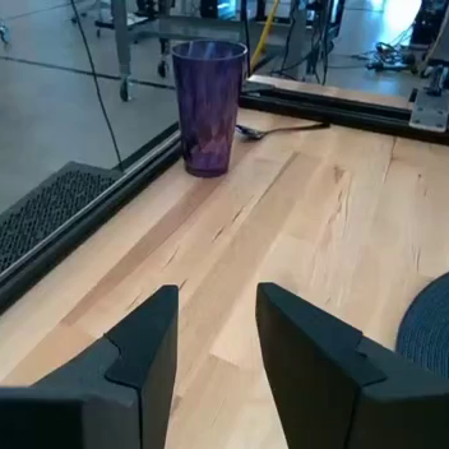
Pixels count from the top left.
From the hand camera's perspective, the cup is offset from the gripper centerline by 0.005 metres up.
